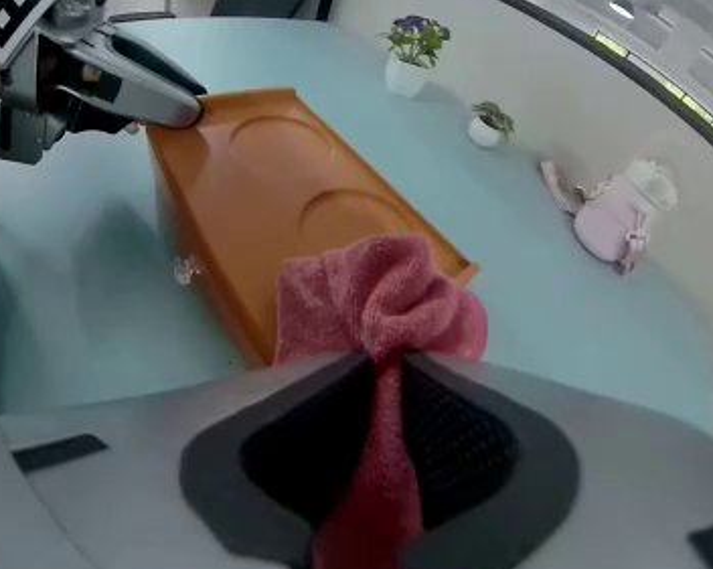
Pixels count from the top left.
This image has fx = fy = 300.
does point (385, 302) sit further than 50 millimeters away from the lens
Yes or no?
yes
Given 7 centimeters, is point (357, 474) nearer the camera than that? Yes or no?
no
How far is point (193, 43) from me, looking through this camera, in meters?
0.402 meters
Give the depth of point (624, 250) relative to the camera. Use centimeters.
34.0 centimeters
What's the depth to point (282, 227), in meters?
0.182 meters
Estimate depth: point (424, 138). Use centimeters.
42.6 centimeters
